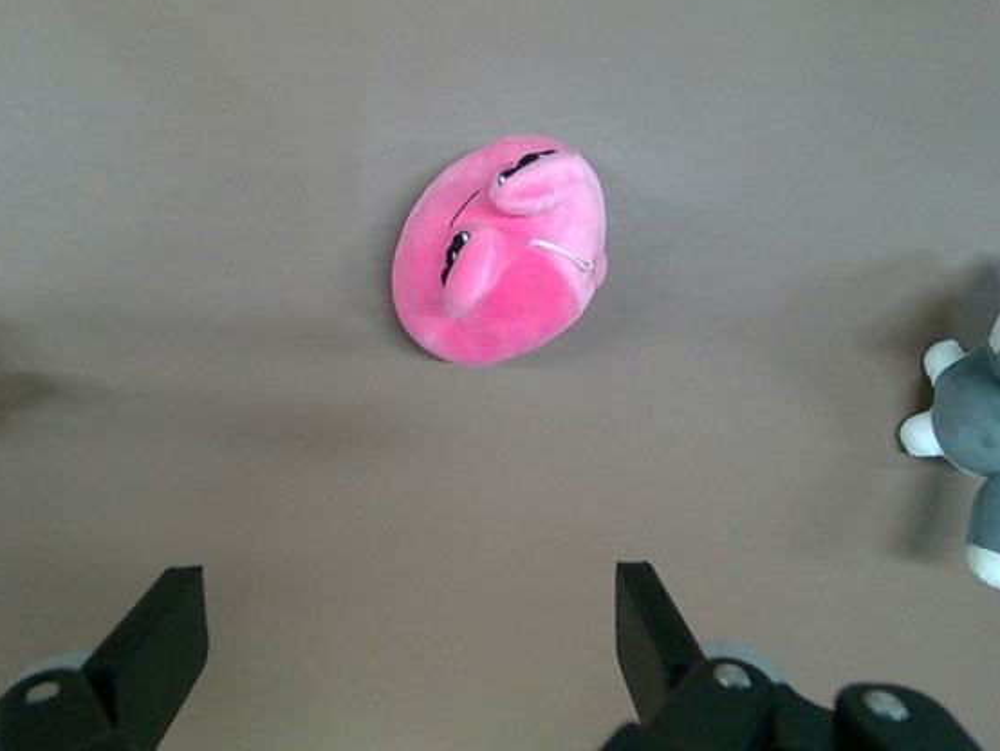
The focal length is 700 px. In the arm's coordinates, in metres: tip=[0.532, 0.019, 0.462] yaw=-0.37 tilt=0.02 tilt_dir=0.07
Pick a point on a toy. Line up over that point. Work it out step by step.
Toy: pixel (502, 251)
Where the gripper would land: (432, 343)
Error right in the picture: about 0.049 m
Error up in the picture: about 0.070 m
Picture right, in the arm's axes = (cos(yaw), sin(yaw)) = (cos(-0.37), sin(-0.37)) = (0.932, -0.362)
Picture up, in the arm's axes = (-sin(yaw), cos(yaw)) = (0.362, 0.932)
Move = error right * picture right + error up * picture up = 0.049 * (0.932, -0.362) + 0.070 * (0.362, 0.932) = (0.071, 0.048) m
Target = tip + move = (0.532, 0.019) + (0.071, 0.048) = (0.603, 0.067) m
Distance to move = sqrt(0.071^2 + 0.048^2) = 0.086 m
Lined up before the move (within 0.02 m)? 0.086 >= 0.02, so no
